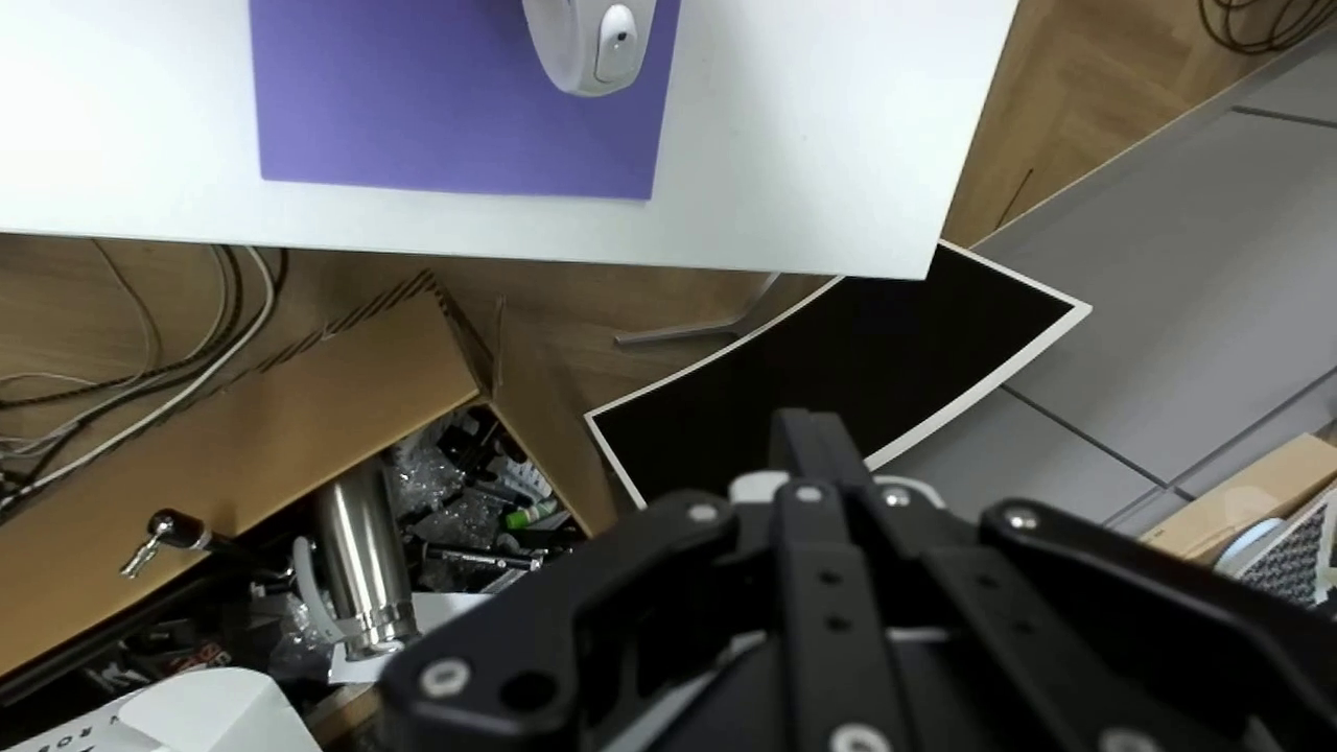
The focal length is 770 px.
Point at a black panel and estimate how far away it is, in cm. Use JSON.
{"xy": [794, 366], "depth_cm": 135.3}
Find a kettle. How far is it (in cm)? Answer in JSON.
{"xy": [575, 47], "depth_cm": 35.6}
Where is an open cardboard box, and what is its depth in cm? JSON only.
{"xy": [291, 406], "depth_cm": 95.8}
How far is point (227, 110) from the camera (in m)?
0.45
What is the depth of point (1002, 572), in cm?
10.0
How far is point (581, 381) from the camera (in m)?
1.47
